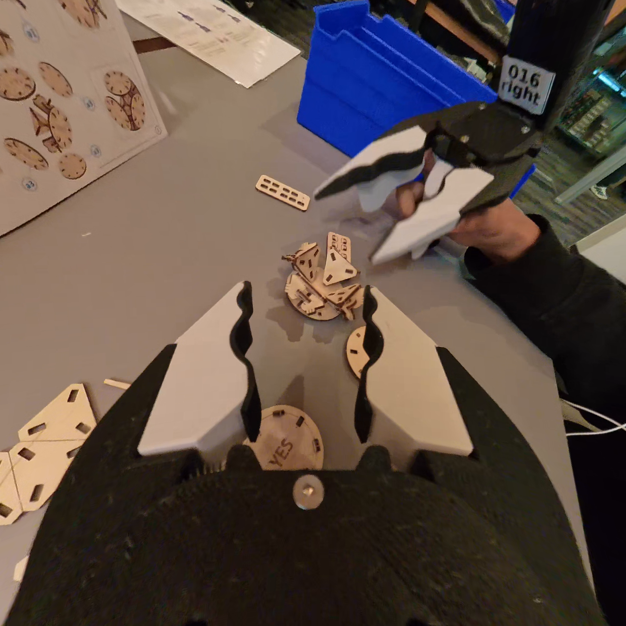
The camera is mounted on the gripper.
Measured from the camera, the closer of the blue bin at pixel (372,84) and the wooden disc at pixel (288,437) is the wooden disc.
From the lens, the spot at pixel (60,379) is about 136 mm away.
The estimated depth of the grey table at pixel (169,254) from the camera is 192 mm.
